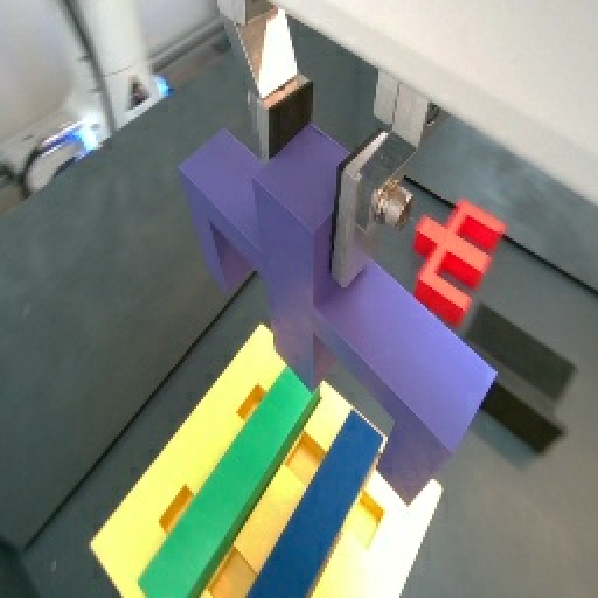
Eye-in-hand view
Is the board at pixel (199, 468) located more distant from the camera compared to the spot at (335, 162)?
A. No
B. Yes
B. Yes
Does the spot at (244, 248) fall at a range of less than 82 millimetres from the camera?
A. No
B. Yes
A. No
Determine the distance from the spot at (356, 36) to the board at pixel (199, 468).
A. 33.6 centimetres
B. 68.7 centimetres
A. 33.6 centimetres
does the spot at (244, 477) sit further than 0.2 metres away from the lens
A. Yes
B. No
A. Yes
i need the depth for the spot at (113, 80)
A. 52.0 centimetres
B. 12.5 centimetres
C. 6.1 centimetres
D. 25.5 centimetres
A. 52.0 centimetres
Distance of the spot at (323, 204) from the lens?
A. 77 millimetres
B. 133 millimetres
B. 133 millimetres
